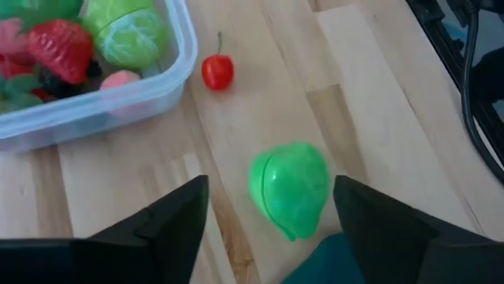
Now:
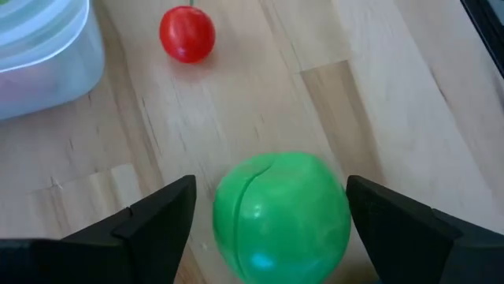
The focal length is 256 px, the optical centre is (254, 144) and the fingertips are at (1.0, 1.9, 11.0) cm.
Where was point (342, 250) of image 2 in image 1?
[325, 195]
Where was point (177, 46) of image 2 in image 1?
[211, 79]
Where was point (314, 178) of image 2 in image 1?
[306, 154]
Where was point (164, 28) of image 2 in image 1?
[204, 69]
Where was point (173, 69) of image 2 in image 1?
[210, 93]
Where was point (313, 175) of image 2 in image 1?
[306, 153]
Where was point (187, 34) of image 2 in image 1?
[220, 71]
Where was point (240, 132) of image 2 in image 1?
[263, 132]
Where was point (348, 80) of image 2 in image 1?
[339, 97]
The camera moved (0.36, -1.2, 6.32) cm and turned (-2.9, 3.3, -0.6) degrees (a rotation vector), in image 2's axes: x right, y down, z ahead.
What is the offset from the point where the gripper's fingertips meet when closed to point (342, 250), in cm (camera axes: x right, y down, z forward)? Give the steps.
In image 1: (325, 195)
Lens distortion: small
Corrected for the turn = (325, 195) rotated by (2.9, -3.3, 0.6) degrees = (308, 182)
Shift in y = 182 - 250 = -68 px
Pixels from centre = 182 - 144 = 38 px
Depth = (focal length * move down - pixels from centre * move ahead) / shift = (256 * (-1.2) - 38 * 6.32) / (-68) = (-307.2 - 240.16) / (-68) = -547.36 / (-68) = 8.0 cm
Right of the camera = (x - centre x) * depth / focal length = (342 - 254) * 8.0 / 256 = 2.8 cm
Down from the camera = (y - centre y) * depth / focal length = (250 - 144) * 8.0 / 256 = 3.3 cm
From the fingertips = (right, down, depth) - fingertips = (2.8, 3.3, 8.0) - (1.0, 1.9, 11.0) = (1.8, 1.4, -3.0) cm
Is that point where the fingertips would close? maybe
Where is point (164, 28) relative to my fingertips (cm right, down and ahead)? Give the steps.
In image 1: (204, 69)
Lens distortion: small
Corrected for the turn = (204, 69) rotated by (2.9, -3.3, 0.6) degrees = (188, 53)
Shift in y = 53 - 28 = 25 px
Pixels from centre = 53 - 144 = -91 px
Depth = (focal length * move down - pixels from centre * move ahead) / shift = (256 * (-1.2) - (-91) * 6.32) / 25 = (-307.2 - (-575.12)) / 25 = 267.92 / 25 = 10.7 cm
Right of the camera = (x - centre x) * depth / focal length = (164 - 254) * 10.7 / 256 = -3.8 cm
Down from the camera = (y - centre y) * depth / focal length = (28 - 144) * 10.7 / 256 = -4.8 cm
From the fingertips = (right, down, depth) - fingertips = (-3.8, -4.8, 10.7) - (1.0, 1.9, 11.0) = (-4.8, -6.7, -0.3) cm
Is that point where the fingertips would close? no
